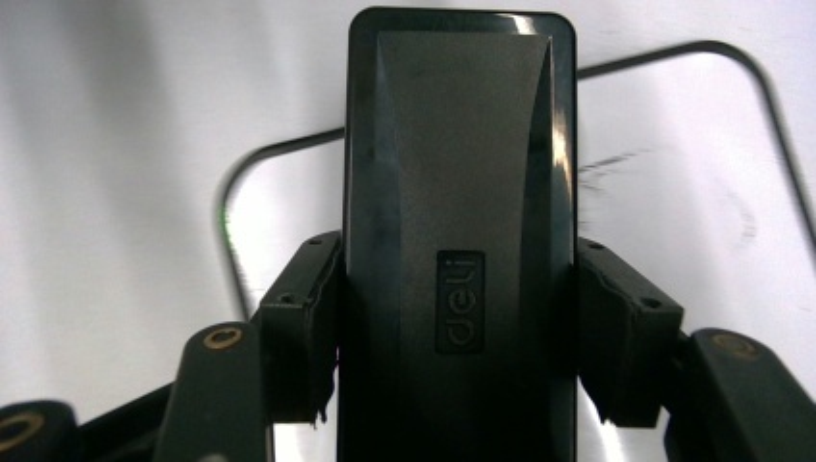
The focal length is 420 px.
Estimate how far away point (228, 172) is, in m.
0.116
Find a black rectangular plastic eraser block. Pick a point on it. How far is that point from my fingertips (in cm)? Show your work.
Where the fingertips would meet: at (440, 255), depth: about 11.2 cm
Black rectangular plastic eraser block: at (457, 328), depth: about 7.6 cm
Forward = object depth - fingertip depth = 7.6 - 11.2 = -3.6 cm
Right of the fingertips: about 0.0 cm
Down from the fingertips: about 1.1 cm
Distance = sqrt(forward^2 + right^2 + down^2) = sqrt((-3.6)^2 + 0.0^2 + 1.1^2) = 3.8 cm
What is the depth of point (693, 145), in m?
0.122
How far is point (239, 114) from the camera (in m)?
0.117
